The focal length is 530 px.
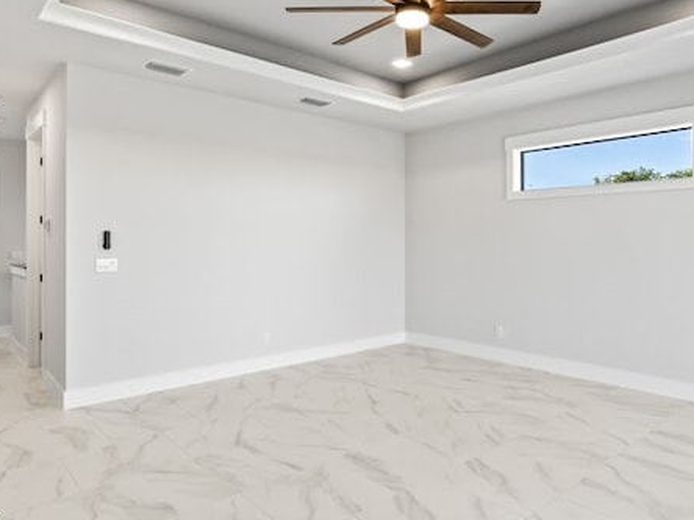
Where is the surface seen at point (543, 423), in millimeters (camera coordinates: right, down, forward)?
(1437, 1201, 3779)

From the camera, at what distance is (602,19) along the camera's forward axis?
3938 mm

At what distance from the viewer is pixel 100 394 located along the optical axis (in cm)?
463

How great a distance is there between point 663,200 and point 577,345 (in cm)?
160

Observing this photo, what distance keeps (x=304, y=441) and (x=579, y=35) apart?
148 inches

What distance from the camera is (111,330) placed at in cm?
472

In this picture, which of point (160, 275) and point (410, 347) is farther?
point (410, 347)

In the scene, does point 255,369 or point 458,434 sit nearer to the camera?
point 458,434

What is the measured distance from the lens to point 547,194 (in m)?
5.27

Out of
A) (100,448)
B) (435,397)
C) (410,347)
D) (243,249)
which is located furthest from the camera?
(410,347)

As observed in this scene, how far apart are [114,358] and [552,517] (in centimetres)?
371

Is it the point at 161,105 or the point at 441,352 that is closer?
the point at 161,105

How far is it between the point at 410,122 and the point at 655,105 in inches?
107

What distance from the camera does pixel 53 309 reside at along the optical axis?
487 cm

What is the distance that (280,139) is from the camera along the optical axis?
18.8 ft

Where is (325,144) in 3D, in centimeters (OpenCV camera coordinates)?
(-23, -132, 610)

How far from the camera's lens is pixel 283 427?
389cm

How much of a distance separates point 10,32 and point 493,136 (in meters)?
4.37

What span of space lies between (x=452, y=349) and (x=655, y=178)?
2.97 m

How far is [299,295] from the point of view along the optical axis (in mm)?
5907

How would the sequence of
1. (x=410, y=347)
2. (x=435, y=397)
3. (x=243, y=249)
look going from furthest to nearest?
(x=410, y=347), (x=243, y=249), (x=435, y=397)

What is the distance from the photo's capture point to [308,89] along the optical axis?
5.04 metres

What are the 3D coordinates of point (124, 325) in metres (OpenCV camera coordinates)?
(-1.88, 0.56, 4.79)
